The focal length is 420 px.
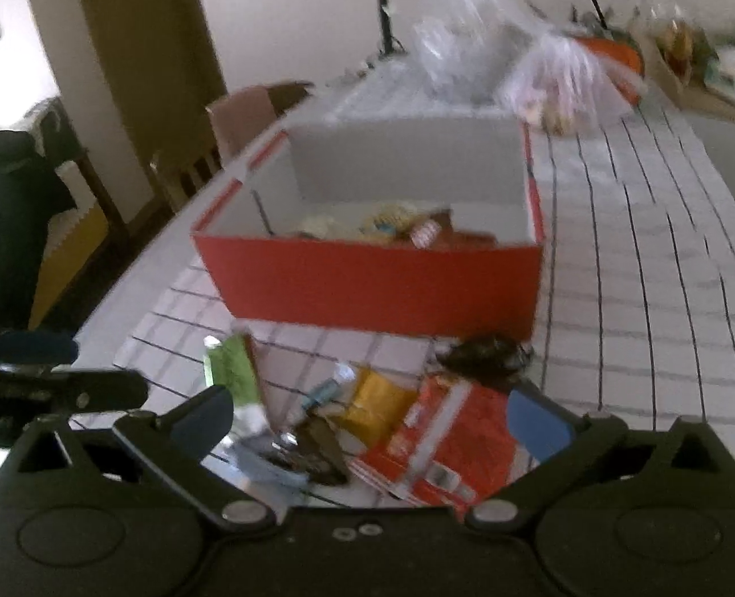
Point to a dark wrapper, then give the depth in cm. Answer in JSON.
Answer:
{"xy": [487, 353], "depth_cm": 28.5}

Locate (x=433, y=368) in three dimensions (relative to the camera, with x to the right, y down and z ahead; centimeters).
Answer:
(5.1, 5.5, 33.0)

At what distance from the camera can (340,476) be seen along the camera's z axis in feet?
0.895

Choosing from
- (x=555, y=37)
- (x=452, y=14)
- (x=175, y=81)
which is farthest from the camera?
(x=175, y=81)

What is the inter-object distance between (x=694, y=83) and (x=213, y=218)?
1.001 meters

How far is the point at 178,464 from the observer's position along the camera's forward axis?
0.067m

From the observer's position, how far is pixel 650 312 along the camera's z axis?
32.2 cm

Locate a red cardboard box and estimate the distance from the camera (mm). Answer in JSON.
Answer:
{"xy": [375, 278], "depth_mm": 308}

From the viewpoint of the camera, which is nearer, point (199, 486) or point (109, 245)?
point (199, 486)

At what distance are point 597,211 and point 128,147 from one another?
2.282 meters

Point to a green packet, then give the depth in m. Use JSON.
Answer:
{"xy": [233, 364], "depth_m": 0.339}

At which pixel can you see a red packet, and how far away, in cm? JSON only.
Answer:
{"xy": [450, 438], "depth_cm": 25.3}

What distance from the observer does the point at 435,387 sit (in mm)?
279

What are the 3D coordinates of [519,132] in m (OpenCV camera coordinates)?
(0.157, -0.172, 0.396)

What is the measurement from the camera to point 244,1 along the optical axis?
1009mm

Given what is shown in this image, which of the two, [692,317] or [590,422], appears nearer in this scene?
[590,422]

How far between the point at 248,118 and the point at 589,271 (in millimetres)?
811

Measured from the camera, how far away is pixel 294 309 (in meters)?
0.368

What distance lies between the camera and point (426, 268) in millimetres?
285

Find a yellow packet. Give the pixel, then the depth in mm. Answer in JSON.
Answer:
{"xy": [381, 398], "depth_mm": 294}

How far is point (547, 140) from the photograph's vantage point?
56.4 centimetres

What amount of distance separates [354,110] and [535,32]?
0.362 m
